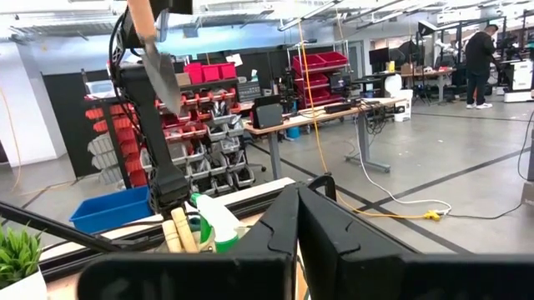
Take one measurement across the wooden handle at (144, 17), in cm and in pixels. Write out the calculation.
True span ≈ 1.9 cm
Opposite edges: (133, 21), (153, 15)
Span in the image = √((153 − 133)² + (21 − 15)²) = 21 px
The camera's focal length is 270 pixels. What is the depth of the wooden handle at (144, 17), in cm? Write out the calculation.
Depth = focal length × true span ÷ span in the image = 270 × 1.9 ÷ 21 = 24.4 cm
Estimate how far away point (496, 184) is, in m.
2.35
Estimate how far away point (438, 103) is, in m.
5.89
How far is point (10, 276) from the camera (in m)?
0.45
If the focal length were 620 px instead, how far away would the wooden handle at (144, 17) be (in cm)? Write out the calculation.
Depth = focal length × true span ÷ span in the image = 620 × 1.9 ÷ 21 = 56.1 cm
